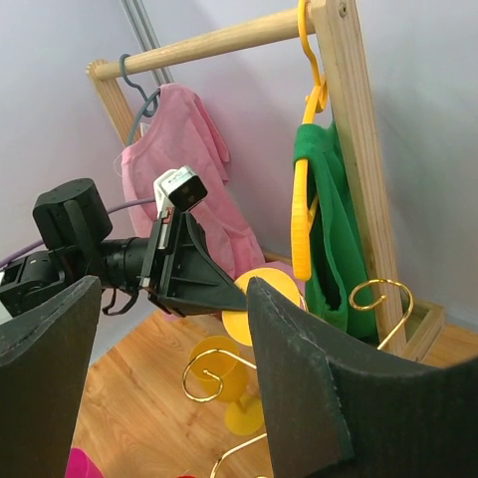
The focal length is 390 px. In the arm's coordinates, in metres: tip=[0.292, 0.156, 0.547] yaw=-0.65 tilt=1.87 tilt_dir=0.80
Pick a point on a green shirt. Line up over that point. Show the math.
Green shirt: at (339, 271)
Going straight down, the gripper lands: below the picture
Gap right in the picture ≈ 0.112 m
Gap up in the picture ≈ 0.252 m
Picture right, in the arm's axes = (cos(yaw), sin(yaw)) = (cos(-0.65), sin(-0.65)) = (0.796, -0.605)
Picture up, in the arm's axes = (-sin(yaw), cos(yaw)) = (0.605, 0.796)
Move = gap right × picture right + gap up × picture up = 0.112 × (0.796, -0.605) + 0.252 × (0.605, 0.796) = (0.242, 0.133) m
Goal = tip + move = (0.292, 0.156) + (0.242, 0.133) = (0.534, 0.289) m
Distance to move = √(0.242² + 0.133²) = 0.276 m
Already lined up (within 0.02 m)? 0.276 ≥ 0.02, so no
